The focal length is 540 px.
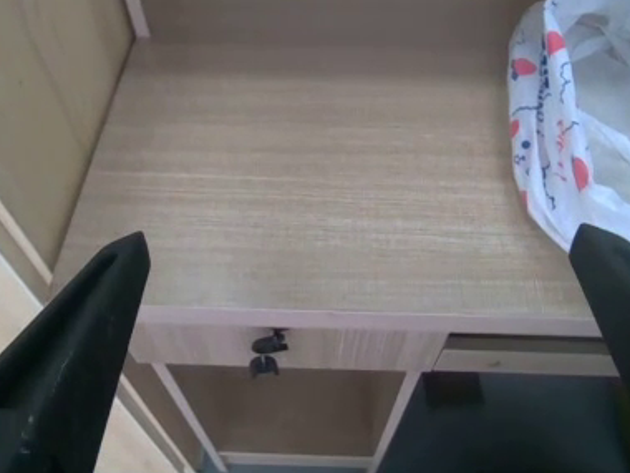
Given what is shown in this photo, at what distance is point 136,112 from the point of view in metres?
0.515

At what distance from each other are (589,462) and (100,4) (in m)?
1.087

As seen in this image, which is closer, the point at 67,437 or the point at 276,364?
the point at 67,437

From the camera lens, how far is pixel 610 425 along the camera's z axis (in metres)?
1.053

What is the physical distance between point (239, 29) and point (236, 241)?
0.283m

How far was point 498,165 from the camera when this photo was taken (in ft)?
1.606

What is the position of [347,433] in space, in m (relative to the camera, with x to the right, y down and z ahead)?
(0.056, 0.342, 0.921)

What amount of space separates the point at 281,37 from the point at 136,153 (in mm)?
214

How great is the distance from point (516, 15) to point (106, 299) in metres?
0.643

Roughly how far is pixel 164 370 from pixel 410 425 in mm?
624

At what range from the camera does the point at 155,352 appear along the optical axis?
49.8 centimetres

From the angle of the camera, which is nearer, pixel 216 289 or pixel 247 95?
pixel 216 289

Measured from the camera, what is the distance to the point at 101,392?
0.100m

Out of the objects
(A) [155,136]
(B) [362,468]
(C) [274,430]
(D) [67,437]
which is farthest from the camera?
(B) [362,468]

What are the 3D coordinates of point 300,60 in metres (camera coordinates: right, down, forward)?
(-0.014, -0.179, 0.567)

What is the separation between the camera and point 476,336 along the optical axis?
0.481 meters

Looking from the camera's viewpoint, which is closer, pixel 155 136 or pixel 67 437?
pixel 67 437

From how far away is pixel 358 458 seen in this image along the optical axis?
2.965ft

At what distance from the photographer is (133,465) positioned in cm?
85.6

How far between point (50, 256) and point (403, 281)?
271 mm

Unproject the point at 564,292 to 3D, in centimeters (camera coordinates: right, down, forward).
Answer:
(18.9, 4.3, 41.1)

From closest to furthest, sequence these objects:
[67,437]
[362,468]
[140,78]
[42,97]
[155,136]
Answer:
[67,437] < [42,97] < [155,136] < [140,78] < [362,468]

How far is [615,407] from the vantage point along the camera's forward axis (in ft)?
3.518
